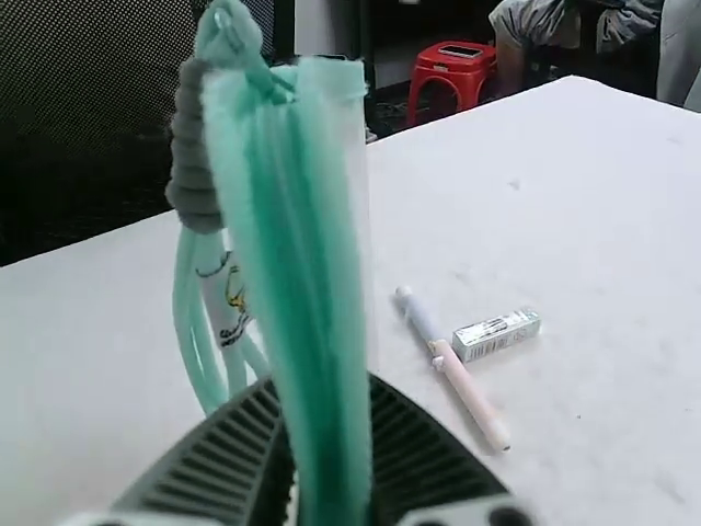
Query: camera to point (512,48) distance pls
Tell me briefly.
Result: The range from the camera to point (512,48) is 182.1 cm.
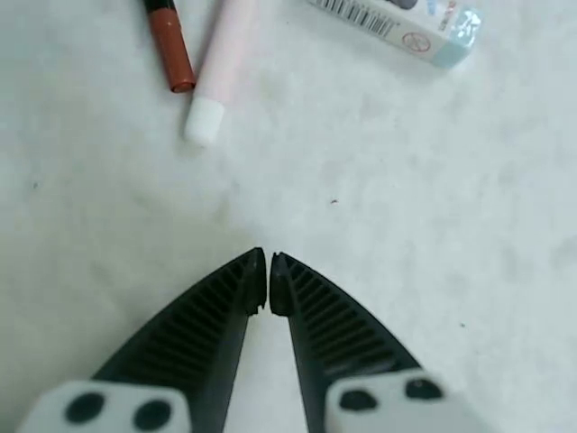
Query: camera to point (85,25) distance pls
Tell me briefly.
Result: The range from the camera to point (85,25) is 17.1 cm.
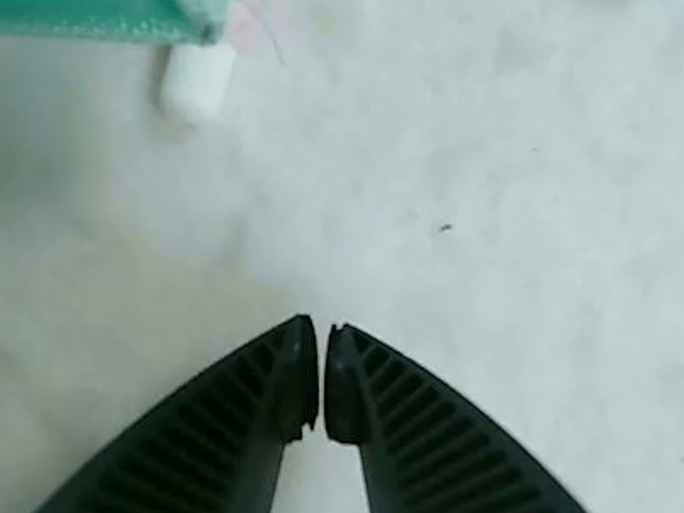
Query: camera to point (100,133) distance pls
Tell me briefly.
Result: The range from the camera to point (100,133) is 16.7 cm.
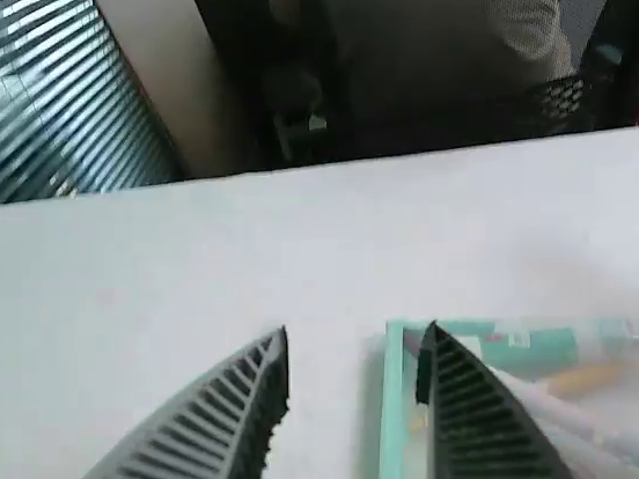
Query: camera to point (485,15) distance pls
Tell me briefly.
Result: The range from the camera to point (485,15) is 67.9 cm.
